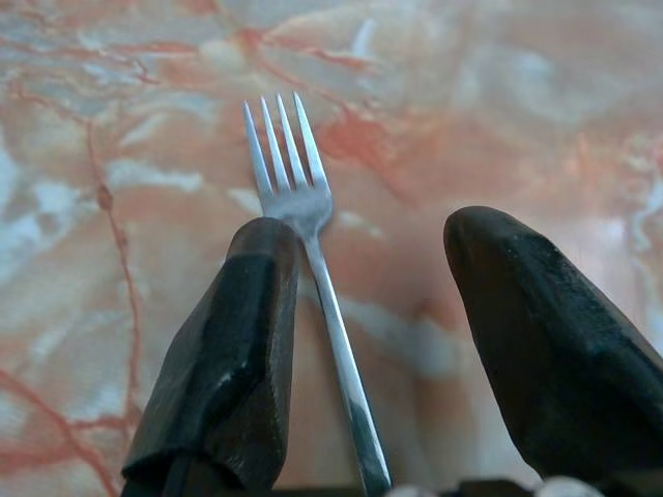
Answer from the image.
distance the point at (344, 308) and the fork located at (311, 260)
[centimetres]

2 cm

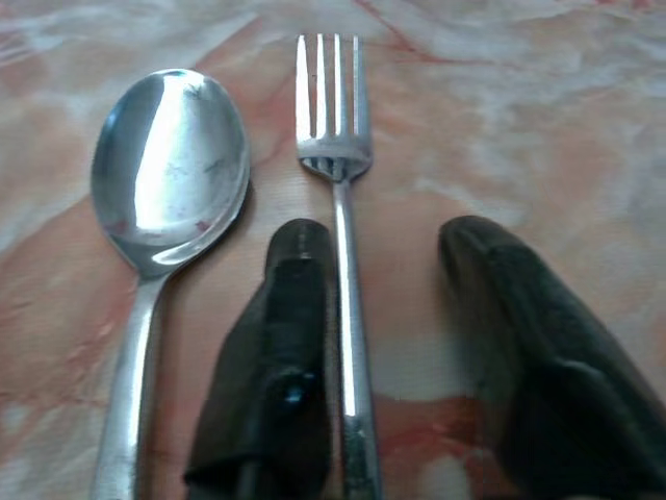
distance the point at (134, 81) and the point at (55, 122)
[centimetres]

3 cm

